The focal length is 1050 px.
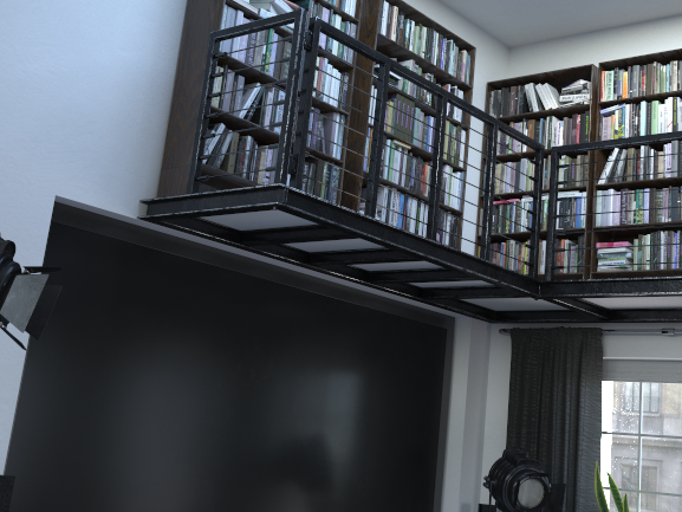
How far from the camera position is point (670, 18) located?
699 cm

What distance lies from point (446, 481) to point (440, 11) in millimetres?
3197

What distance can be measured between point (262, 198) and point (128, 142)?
0.89 m

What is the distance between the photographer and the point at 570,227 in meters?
6.86

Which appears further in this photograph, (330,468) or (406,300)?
(406,300)

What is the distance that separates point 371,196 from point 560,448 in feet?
8.65

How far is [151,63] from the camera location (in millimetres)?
5211

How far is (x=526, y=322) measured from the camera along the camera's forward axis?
283 inches

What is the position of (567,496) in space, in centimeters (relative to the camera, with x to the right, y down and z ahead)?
(142, 149, 665)

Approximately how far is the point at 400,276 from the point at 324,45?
1422 mm

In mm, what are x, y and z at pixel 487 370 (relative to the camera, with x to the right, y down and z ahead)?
(1024, 795, 7375)

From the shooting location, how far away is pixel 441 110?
550cm

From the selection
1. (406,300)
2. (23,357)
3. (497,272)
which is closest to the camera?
(23,357)

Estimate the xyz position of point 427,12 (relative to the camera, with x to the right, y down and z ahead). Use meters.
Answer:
(0.59, -1.66, 7.03)

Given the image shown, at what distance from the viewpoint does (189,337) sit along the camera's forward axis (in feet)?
18.0

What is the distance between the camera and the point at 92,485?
16.5ft

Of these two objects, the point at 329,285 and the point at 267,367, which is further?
the point at 329,285

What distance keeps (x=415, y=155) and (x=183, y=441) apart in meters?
2.29

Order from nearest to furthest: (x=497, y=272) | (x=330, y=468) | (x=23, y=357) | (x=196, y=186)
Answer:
(x=23, y=357) → (x=196, y=186) → (x=497, y=272) → (x=330, y=468)

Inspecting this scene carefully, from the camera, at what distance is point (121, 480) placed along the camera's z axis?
5.14m

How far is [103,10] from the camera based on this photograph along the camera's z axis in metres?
5.00

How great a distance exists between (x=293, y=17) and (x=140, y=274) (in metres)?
1.51
